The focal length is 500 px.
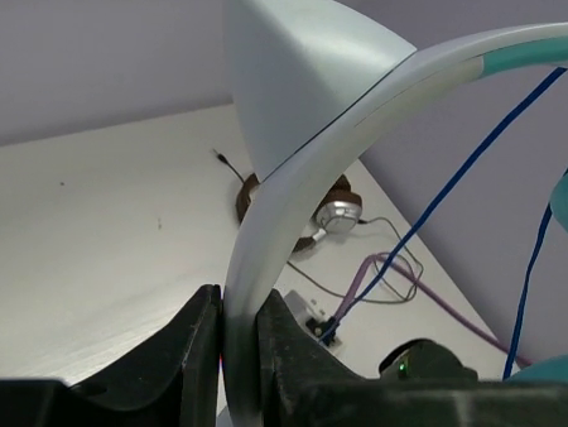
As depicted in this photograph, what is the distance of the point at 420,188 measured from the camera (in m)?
0.928

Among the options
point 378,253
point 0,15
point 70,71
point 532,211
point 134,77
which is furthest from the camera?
point 378,253

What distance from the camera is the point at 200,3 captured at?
0.688 meters

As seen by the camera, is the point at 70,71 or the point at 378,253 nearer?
the point at 70,71

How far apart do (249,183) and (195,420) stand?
71.5 centimetres

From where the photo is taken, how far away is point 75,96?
0.687m

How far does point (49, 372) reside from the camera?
53.1cm

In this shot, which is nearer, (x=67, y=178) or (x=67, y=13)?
(x=67, y=13)

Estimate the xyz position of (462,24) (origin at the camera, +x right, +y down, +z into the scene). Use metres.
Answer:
(0.277, -0.292, 0.795)

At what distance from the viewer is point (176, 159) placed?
2.593ft

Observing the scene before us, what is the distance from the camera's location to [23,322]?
1.798 feet

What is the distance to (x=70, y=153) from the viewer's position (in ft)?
2.335

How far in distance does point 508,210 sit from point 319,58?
0.789 metres

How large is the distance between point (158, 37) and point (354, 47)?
638mm

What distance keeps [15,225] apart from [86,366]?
208mm

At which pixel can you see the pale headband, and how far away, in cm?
(253,260), 12.3 cm

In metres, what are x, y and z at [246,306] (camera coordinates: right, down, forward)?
(-0.010, 0.024, 0.125)

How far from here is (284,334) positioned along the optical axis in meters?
0.102
